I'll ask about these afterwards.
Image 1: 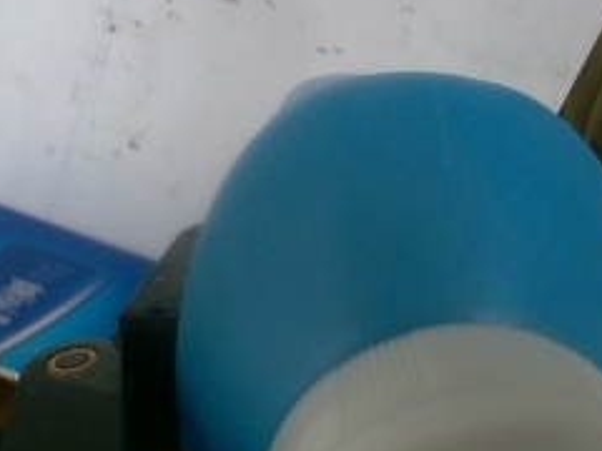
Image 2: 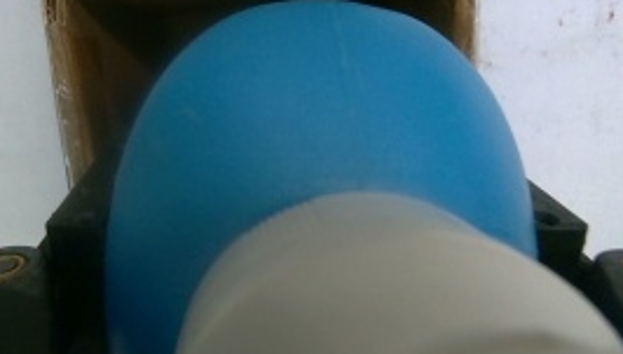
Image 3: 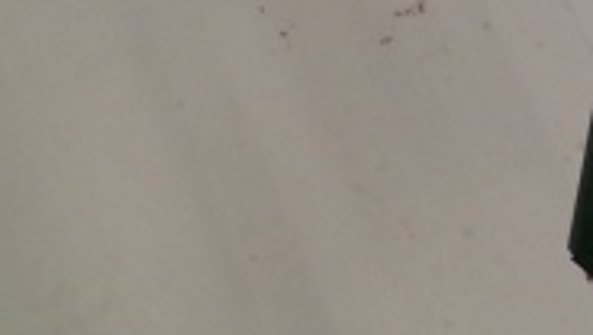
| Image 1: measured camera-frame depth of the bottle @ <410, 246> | 7 cm |
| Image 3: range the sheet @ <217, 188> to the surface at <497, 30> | 13 cm |
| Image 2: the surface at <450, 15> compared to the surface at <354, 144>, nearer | the surface at <354, 144> |
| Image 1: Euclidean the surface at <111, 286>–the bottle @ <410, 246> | 31 cm |
